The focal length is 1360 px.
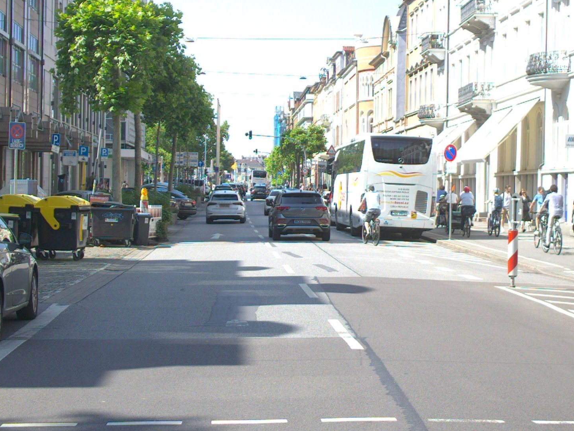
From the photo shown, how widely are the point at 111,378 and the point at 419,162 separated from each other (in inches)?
1339

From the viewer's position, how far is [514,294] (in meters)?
21.5

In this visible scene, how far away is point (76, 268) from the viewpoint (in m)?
27.4

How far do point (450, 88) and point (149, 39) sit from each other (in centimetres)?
4275

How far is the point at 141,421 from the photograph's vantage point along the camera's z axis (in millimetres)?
9372

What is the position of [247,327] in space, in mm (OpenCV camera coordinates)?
(-461, 1277, 15578)

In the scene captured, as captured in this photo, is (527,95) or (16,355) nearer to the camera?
(16,355)

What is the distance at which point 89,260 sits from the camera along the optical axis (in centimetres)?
3055

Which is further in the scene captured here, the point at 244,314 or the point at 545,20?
the point at 545,20

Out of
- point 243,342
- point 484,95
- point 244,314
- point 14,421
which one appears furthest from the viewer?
point 484,95

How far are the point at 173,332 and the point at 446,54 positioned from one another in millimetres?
63948

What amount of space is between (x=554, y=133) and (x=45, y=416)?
152ft

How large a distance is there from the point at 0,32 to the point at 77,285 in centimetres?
4023

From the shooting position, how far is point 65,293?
807 inches

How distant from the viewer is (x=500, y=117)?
211 ft

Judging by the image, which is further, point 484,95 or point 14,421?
point 484,95

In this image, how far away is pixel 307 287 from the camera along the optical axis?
2177cm

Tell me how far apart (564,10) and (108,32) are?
19.5m

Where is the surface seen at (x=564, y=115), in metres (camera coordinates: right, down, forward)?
(10.46, -3.75, 51.19)

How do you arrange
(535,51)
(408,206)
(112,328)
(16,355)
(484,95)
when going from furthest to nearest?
(484,95), (535,51), (408,206), (112,328), (16,355)

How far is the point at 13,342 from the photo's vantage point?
14.1m

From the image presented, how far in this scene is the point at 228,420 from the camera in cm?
938

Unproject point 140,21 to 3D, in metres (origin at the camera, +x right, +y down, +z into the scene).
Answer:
(-4.28, -5.61, 39.64)
